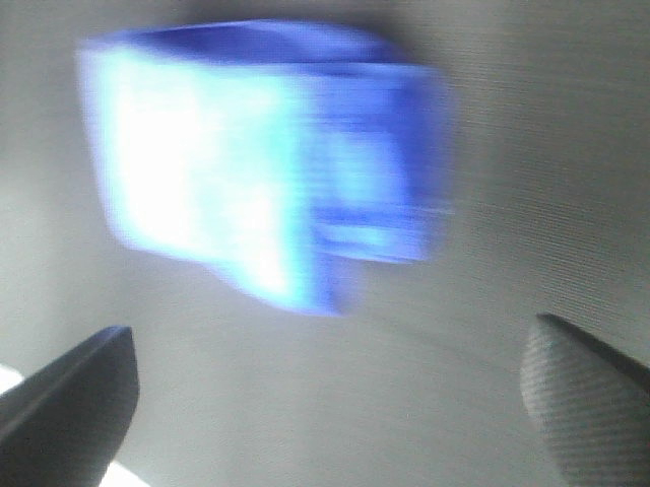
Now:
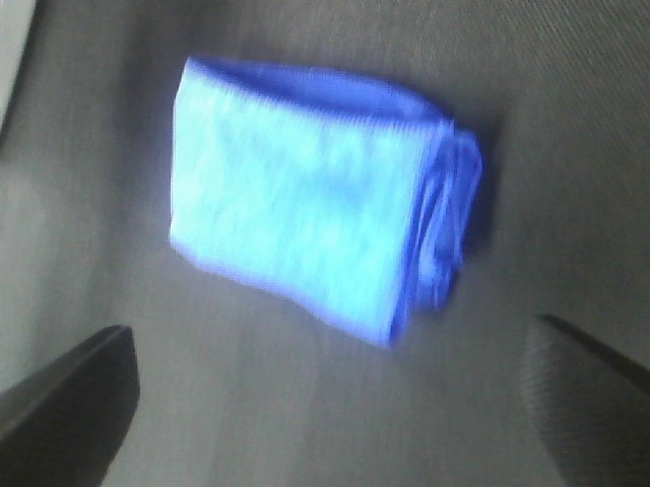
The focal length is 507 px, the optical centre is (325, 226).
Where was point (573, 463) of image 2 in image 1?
on the gripper
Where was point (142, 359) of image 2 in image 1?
[146, 355]
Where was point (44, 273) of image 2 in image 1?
[44, 278]
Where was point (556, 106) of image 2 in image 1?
[526, 19]
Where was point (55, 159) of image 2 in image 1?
[30, 161]
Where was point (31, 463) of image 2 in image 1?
on the gripper
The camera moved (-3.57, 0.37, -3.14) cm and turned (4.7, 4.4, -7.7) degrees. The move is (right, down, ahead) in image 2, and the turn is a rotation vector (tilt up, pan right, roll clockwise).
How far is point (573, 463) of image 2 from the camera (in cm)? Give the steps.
In image 1: it moves with the camera, so can't triangulate
Depth ≈ 10.1 cm
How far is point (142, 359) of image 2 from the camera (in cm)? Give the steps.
In image 1: (146, 355)
Lens distortion: small
Without the rotation = (146, 355) rotated by (-4.7, -4.4, 7.7) degrees = (77, 376)
Shift in x = 77 − 142 = -65 px
Pixels from centre = 77 − 325 = -248 px
Depth = (focal length × move right − pixels from centre × move ahead) / shift = (507 × (-3.57) − (-248) × (-3.14)) / (-65) = (-1809.99 − 778.72) / (-65) = -2588.71 / (-65) = 39.8 cm
